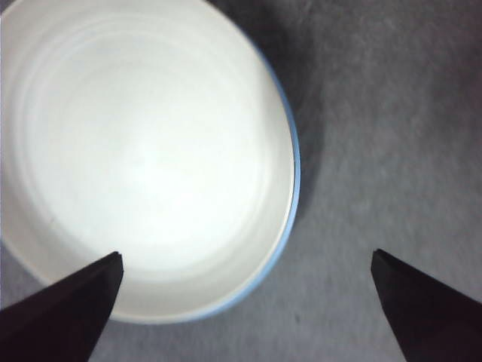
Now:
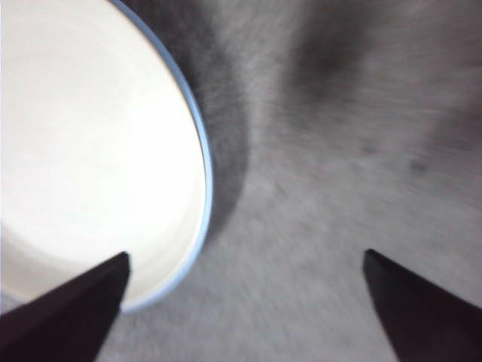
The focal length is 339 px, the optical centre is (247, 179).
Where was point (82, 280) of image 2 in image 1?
on the gripper
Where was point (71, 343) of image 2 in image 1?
on the gripper
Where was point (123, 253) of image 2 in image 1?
on the gripper
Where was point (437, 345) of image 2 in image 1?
on the gripper
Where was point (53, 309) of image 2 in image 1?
on the gripper
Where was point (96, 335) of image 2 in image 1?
on the gripper
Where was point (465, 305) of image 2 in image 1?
on the gripper
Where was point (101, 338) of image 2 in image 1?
on the gripper
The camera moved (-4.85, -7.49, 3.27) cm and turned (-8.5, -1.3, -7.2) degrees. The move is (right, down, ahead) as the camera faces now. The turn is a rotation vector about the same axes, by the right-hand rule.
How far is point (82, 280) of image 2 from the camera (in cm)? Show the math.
In image 1: it moves with the camera, so can't triangulate
Depth ≈ 9.8 cm
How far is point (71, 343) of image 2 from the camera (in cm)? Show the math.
In image 1: it moves with the camera, so can't triangulate
Depth ≈ 8.9 cm
